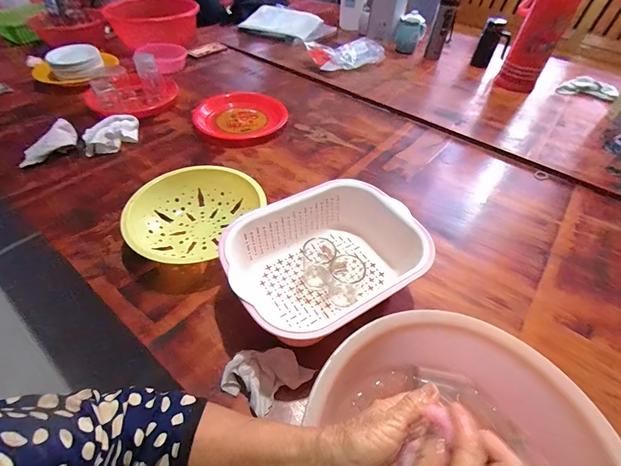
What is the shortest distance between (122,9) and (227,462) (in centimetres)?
155.7

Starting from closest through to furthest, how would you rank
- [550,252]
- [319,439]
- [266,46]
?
[319,439] < [550,252] < [266,46]

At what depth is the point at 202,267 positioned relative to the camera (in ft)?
1.870

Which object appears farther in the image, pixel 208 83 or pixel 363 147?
pixel 208 83

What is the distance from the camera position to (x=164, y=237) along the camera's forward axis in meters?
0.622

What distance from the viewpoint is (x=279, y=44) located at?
1.358 m

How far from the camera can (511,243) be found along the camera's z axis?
647mm

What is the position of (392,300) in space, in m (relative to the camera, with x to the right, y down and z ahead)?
(0.142, 0.116, 0.548)

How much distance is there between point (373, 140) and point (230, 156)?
388 mm

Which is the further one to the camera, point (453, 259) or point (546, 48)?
point (546, 48)

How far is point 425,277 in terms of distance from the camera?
1.892ft

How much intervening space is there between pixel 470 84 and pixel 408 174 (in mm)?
702

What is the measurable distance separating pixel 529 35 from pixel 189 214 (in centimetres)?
119.3

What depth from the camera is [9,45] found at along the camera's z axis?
123.5 cm

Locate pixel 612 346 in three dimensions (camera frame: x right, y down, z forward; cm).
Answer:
(47.9, 18.0, 50.1)

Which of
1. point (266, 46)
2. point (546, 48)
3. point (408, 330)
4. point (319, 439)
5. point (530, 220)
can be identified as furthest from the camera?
point (266, 46)

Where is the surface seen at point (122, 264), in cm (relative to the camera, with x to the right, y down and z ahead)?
(-34.7, 5.8, 57.9)

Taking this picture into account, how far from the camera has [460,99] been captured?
1.136 meters

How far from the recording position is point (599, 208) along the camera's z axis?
714mm

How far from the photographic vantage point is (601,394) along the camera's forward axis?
1.481 ft

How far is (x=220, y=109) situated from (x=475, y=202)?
2.485ft
